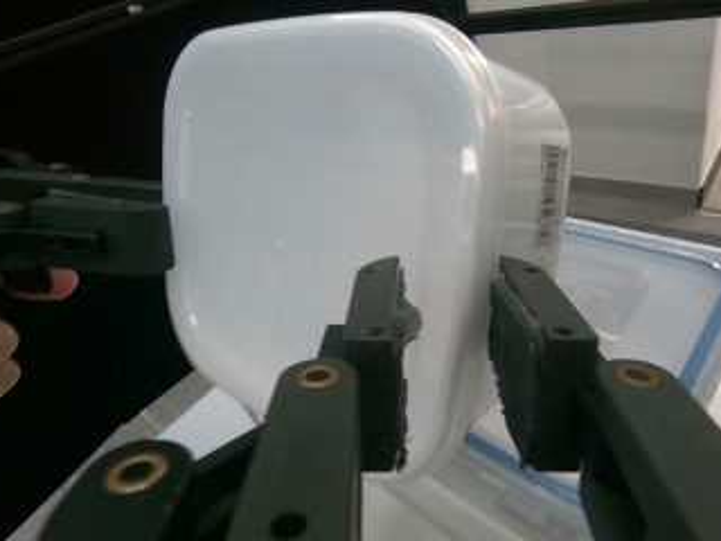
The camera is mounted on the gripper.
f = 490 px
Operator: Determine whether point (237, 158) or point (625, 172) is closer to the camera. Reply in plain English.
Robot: Comparing point (237, 158) with point (625, 172), the nearer to the camera is point (237, 158).
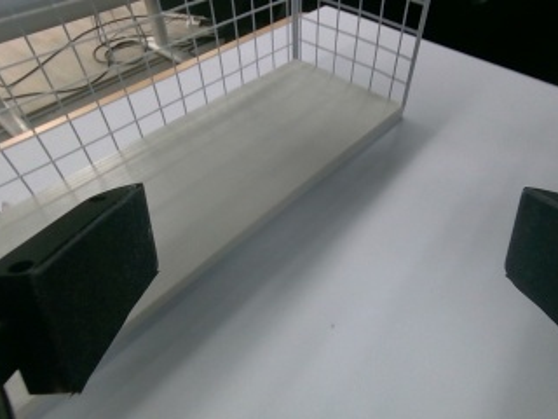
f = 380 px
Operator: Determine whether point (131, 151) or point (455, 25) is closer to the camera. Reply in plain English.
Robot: Comparing point (131, 151) with point (455, 25), the nearer to the camera is point (131, 151).
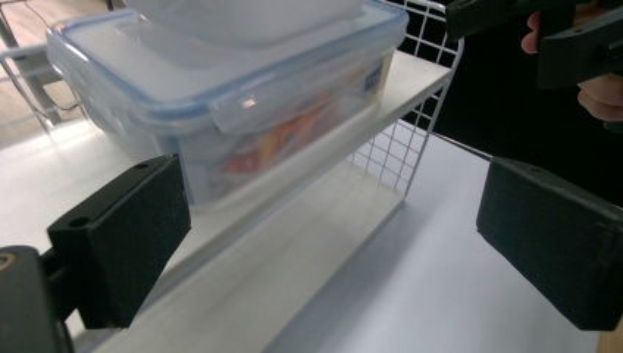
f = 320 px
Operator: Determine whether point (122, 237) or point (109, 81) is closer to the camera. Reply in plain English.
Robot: Comparing point (122, 237) with point (109, 81), the nearer to the camera is point (122, 237).
